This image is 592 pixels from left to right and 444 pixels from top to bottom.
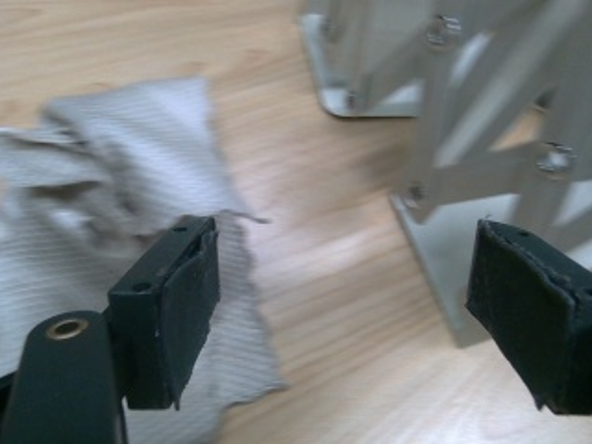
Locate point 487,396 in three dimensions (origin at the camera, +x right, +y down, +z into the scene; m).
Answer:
(0.081, 0.074, 0.167)

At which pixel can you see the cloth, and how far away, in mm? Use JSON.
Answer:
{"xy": [82, 211], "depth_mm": 124}

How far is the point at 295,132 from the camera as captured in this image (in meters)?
0.213

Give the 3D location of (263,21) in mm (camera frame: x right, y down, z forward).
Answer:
(-20, -124, 248)

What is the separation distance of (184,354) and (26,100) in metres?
0.178

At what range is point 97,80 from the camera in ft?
0.675

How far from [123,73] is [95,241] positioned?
12.4 centimetres

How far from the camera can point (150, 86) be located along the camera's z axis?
0.541 ft

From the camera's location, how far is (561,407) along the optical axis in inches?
2.62

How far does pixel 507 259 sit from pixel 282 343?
104 mm

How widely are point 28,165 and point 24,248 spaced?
3.3cm

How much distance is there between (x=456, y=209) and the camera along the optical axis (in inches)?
8.20

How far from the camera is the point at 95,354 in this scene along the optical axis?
6.1cm

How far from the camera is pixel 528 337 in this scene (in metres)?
0.075

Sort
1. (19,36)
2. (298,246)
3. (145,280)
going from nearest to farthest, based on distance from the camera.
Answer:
(145,280), (298,246), (19,36)

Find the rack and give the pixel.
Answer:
(507, 139)

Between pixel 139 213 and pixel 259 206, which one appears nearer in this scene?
pixel 139 213

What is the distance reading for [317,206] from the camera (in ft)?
0.639

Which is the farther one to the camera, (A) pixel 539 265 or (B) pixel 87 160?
(B) pixel 87 160
